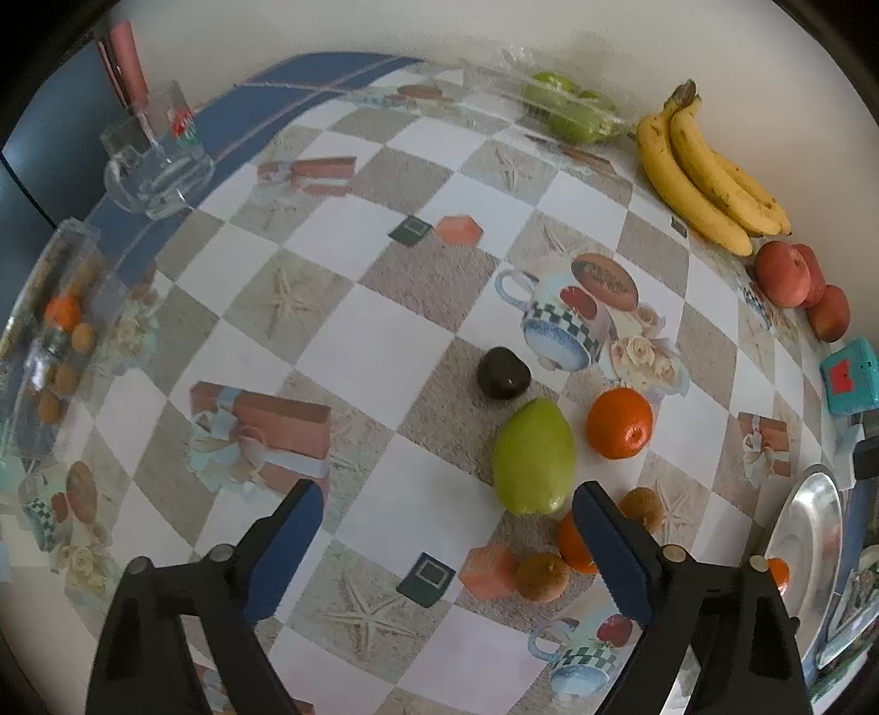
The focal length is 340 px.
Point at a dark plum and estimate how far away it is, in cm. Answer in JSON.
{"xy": [503, 373], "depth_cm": 16.1}
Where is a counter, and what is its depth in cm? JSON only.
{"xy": [385, 352], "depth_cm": 18.0}
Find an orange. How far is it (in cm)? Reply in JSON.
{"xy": [619, 422], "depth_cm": 14.9}
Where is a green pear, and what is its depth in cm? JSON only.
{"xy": [533, 457], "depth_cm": 13.5}
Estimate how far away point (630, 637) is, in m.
0.139
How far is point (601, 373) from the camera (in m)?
0.187
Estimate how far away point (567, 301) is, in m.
0.199
